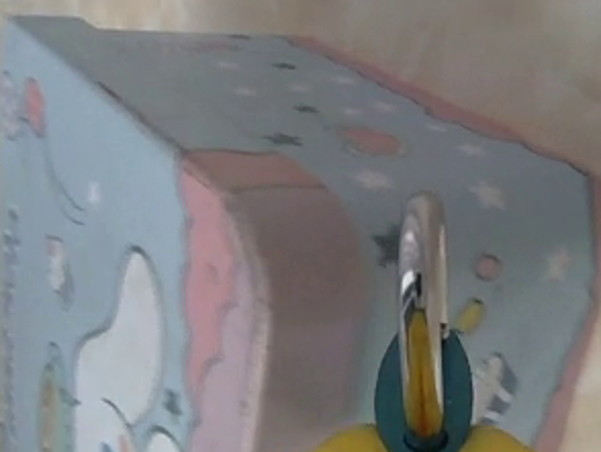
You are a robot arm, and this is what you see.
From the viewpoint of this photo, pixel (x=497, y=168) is 14 centimeters away.
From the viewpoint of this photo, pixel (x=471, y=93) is 17 centimeters away.
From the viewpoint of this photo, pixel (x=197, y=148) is 12 centimeters away.
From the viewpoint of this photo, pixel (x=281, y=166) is 12 centimeters away.
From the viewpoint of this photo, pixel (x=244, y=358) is 11 centimeters away.
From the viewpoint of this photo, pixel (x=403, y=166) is 13 centimeters away.
